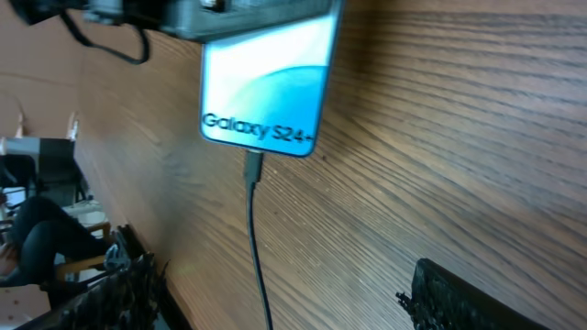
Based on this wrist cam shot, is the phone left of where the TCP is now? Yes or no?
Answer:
Yes.
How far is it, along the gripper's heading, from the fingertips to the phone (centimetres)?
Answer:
About 10.5 centimetres.
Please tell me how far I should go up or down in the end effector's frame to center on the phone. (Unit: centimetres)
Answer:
Up by 5.2 centimetres.
